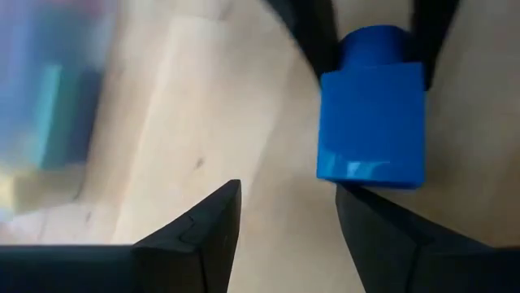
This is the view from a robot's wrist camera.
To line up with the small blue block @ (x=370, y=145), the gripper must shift right.
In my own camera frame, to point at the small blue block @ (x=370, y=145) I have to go up.
